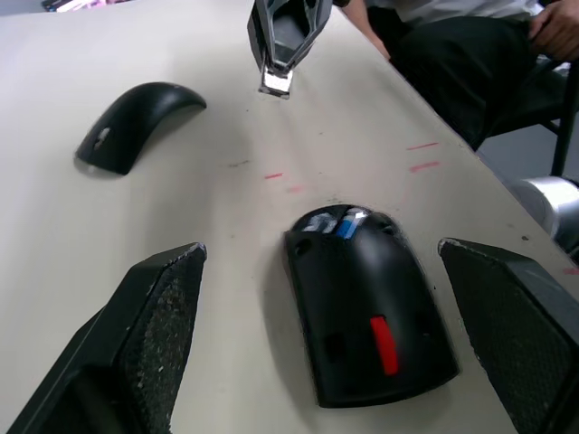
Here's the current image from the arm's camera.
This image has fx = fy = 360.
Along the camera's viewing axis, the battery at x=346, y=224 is 17.6 centimeters out.
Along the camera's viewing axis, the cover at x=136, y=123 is 26.2 centimeters out.
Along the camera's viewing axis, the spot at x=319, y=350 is 14.1 centimeters out.
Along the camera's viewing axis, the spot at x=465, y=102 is 78.3 centimeters out.
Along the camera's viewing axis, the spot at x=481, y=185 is 22.4 centimeters out.
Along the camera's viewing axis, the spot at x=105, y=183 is 26.5 centimeters out.
